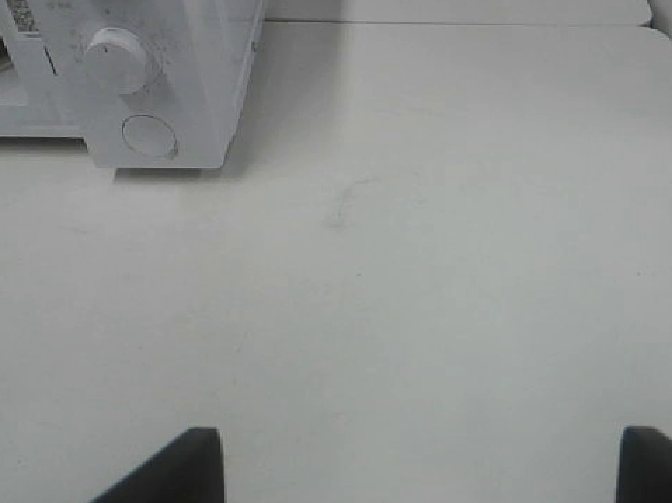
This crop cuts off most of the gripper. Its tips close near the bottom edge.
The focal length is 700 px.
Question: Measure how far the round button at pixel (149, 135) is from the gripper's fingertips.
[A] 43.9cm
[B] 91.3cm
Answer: [A] 43.9cm

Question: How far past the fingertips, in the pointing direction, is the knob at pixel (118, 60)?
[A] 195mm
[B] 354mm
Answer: [B] 354mm

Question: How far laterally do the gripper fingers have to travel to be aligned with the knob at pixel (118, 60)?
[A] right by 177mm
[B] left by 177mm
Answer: [B] left by 177mm

